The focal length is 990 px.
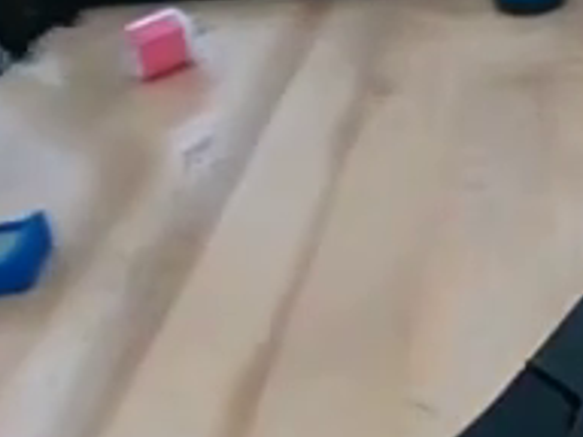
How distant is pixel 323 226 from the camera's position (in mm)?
425

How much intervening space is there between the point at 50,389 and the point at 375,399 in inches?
4.56

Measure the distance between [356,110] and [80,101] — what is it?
0.16 meters

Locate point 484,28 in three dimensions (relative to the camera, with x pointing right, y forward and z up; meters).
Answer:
(0.112, 0.567, 0.111)

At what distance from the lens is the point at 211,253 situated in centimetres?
42.6

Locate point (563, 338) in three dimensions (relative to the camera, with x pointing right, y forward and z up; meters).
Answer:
(0.022, 0.079, -0.010)

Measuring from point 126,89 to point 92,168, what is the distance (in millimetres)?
86

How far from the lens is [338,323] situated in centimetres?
36.9

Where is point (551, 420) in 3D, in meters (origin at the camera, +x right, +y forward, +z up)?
(0.017, 0.066, -0.014)

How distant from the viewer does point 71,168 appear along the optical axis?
518mm

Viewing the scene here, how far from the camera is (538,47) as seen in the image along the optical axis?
1.732ft

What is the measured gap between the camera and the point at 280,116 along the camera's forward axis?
518 mm

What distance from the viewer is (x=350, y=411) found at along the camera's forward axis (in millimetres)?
330

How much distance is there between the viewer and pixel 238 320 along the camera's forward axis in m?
0.39

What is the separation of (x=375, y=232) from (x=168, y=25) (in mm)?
228

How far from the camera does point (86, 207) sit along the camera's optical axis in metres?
0.48

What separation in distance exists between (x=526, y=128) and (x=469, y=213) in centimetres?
7.2
